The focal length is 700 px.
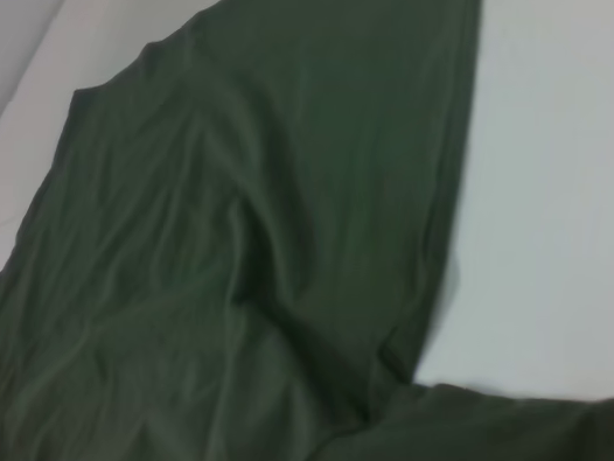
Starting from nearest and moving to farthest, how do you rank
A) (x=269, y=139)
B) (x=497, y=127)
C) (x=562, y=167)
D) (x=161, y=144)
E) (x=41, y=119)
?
(x=562, y=167), (x=497, y=127), (x=269, y=139), (x=161, y=144), (x=41, y=119)

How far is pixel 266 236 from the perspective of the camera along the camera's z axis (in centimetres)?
39.8

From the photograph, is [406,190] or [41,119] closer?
[406,190]

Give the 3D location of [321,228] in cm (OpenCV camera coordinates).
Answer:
(0.8, -0.1, 36.7)

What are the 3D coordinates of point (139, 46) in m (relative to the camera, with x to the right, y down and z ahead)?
(-0.186, -0.205, 0.796)

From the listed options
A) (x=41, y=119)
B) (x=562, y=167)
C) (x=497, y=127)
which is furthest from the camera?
(x=41, y=119)

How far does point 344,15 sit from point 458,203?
223 mm

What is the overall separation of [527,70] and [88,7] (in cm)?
90.9

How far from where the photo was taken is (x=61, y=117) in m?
0.861

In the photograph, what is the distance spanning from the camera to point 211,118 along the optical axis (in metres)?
0.539

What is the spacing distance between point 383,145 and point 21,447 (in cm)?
30.4

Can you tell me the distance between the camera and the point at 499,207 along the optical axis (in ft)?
0.966

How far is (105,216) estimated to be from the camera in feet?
1.914

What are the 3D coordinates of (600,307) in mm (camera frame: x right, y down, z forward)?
(99, 26, 238)

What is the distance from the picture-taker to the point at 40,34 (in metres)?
1.209

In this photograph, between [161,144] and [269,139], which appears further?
[161,144]

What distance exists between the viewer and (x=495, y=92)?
0.336 meters

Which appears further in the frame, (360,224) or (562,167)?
(360,224)

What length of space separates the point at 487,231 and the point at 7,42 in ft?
3.537

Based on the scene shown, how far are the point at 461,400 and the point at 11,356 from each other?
0.420 metres

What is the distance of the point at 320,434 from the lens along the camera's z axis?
0.902ft

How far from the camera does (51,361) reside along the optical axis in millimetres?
502

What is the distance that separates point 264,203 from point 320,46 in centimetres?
13.3
